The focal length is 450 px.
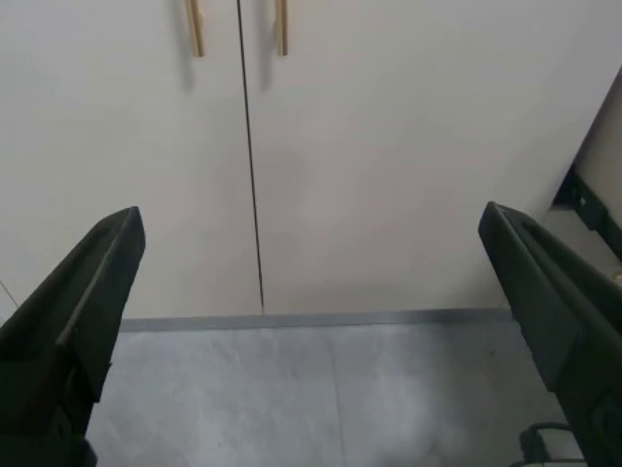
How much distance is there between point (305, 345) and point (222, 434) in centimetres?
22.3

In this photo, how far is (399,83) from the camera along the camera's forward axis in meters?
0.503

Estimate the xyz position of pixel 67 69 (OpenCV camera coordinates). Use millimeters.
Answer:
(-250, -168, 447)

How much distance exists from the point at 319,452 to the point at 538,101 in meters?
0.599

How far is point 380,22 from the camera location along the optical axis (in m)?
0.455

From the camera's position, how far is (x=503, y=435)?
2.515 ft

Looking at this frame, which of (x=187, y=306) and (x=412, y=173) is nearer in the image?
(x=412, y=173)

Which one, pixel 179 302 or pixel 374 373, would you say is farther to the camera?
pixel 374 373

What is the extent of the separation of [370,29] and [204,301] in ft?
1.580

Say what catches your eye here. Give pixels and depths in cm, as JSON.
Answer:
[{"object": "cupboard doors", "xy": [395, 151], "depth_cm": 56.6}]

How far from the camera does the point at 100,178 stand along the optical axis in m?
0.542

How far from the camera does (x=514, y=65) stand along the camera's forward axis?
0.503 meters

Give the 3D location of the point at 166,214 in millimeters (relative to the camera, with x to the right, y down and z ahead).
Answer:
(-194, -26, 595)

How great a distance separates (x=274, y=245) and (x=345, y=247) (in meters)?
0.105

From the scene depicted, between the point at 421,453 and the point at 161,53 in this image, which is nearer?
the point at 161,53

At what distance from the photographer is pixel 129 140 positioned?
0.512 metres

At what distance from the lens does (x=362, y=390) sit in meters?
0.815

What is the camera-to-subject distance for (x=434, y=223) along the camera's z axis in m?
0.659
